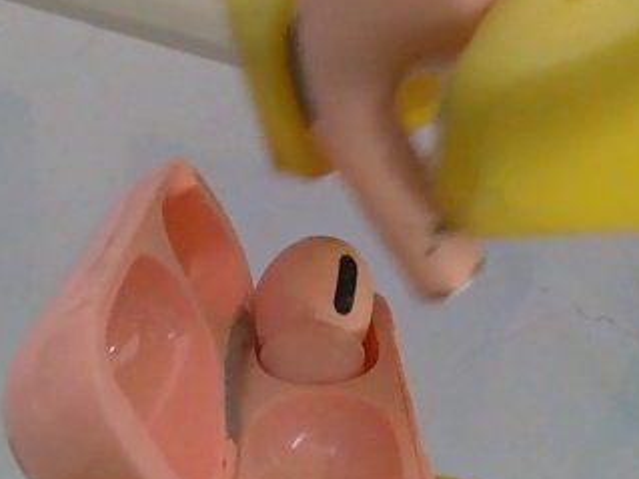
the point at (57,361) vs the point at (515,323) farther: The point at (515,323)
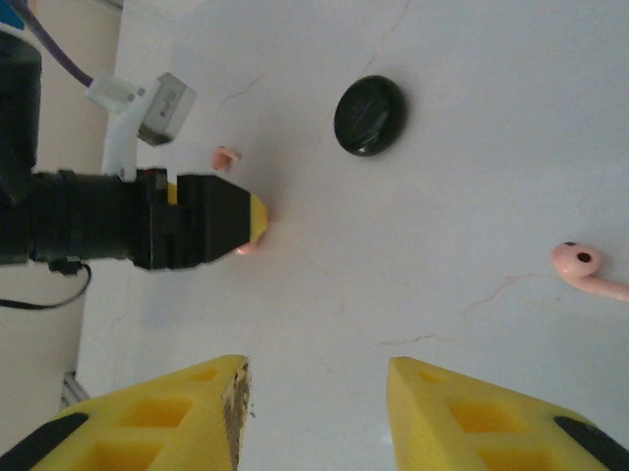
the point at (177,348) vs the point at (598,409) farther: The point at (177,348)
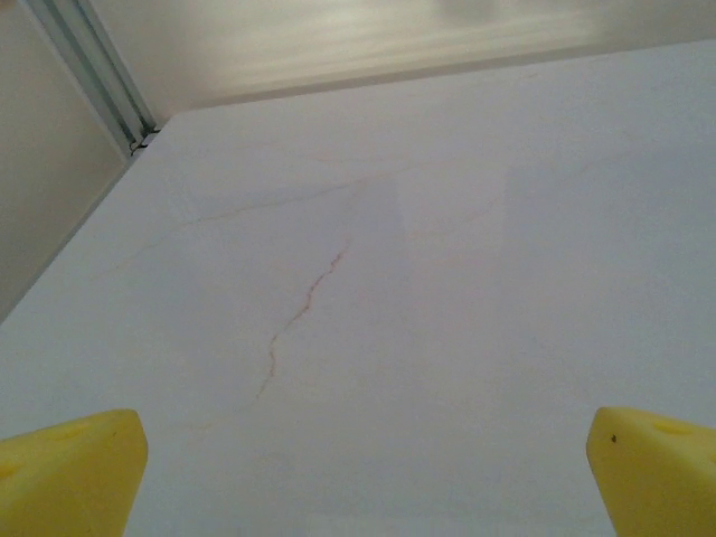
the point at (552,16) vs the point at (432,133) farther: The point at (552,16)
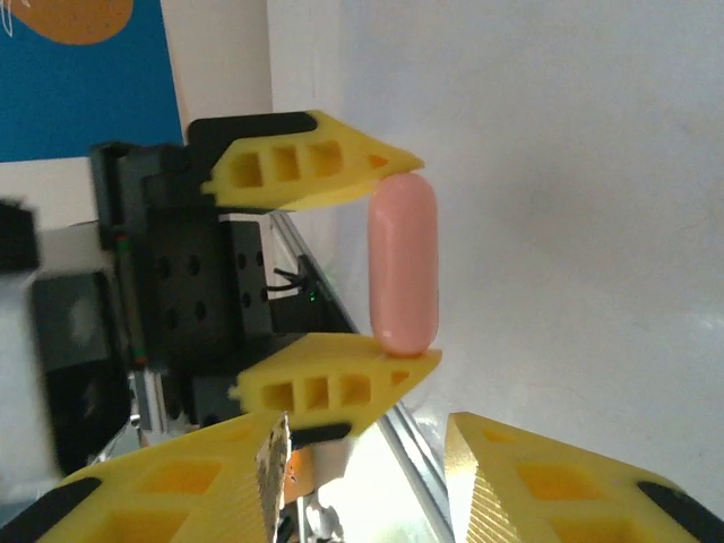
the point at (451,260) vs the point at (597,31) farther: The point at (451,260)
